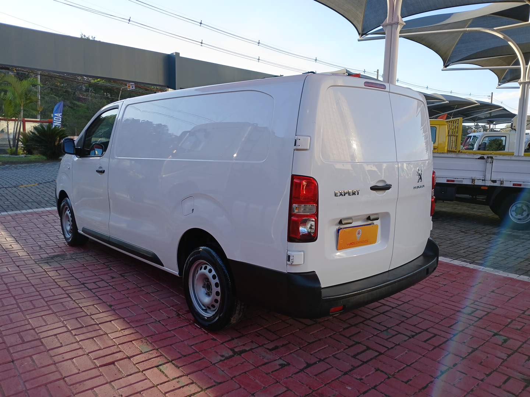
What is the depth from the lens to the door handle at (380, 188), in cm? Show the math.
Edge pixels: (370, 189), (391, 186)
Physical size parallel to the image plane ≈ 14.7 cm
Size in pixels = √((391 - 370)² + (189 - 186)²) = 21 px
Focal length ≈ 400 px
Distance from the camera = focal length × physical size / size in pixels = 400 × 14.7 / 21 = 280.0 cm
